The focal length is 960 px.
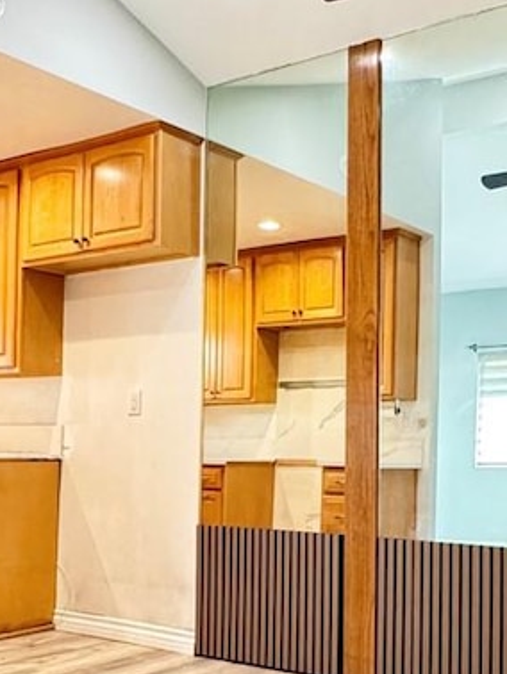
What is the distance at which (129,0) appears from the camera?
4.00 metres

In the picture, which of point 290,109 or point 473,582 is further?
point 290,109

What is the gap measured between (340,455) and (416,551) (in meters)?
0.50

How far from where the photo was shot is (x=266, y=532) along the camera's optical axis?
162 inches

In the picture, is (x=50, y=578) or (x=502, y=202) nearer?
(x=502, y=202)

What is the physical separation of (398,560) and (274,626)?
670 millimetres

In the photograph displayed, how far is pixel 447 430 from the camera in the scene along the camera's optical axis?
12.2 feet

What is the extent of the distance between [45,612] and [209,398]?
146cm

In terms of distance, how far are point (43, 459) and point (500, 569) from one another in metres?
2.34

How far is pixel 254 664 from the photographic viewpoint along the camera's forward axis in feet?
13.3

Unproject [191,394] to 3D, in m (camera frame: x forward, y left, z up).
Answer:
(4.37, 0.29, -0.27)

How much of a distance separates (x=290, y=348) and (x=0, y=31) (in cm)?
169

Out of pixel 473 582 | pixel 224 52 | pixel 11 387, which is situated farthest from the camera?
pixel 11 387

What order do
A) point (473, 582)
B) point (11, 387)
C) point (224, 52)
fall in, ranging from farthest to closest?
point (11, 387) → point (224, 52) → point (473, 582)

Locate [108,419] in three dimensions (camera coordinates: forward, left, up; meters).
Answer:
(4.68, 0.72, -0.41)

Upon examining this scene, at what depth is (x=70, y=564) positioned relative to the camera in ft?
15.5

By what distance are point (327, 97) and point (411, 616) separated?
2166 mm

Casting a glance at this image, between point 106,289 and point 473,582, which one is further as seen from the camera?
point 106,289

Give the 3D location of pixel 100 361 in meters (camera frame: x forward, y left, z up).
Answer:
(4.76, 0.77, -0.12)

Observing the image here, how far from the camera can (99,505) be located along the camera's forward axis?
4648 millimetres

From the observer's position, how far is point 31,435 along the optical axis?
4982 mm

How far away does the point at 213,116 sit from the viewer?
4.49 m

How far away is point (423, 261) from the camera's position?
387cm
